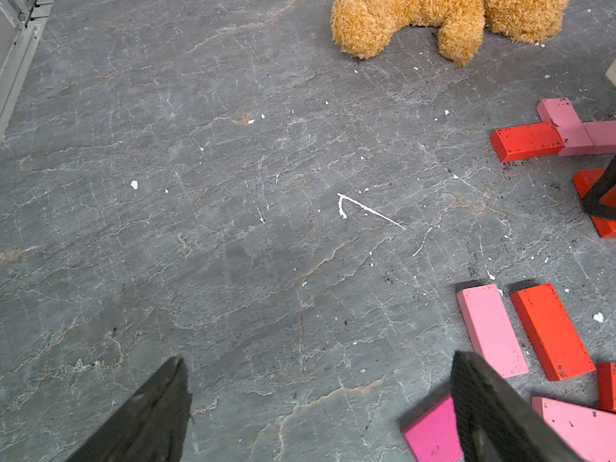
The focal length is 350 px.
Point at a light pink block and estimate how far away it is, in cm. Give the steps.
Position in the image: (486, 320)
Edge pixels: (471, 340), (511, 325)
Size in pixels = √((511 - 471)² + (340 - 325)²) = 43 px
Actual size ≈ 3.3 cm
Depth = focal length × actual size / size in pixels = 350 × 3.3 / 43 = 26.9 cm
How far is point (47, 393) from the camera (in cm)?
25.3
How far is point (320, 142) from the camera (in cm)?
36.2
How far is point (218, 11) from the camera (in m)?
0.467
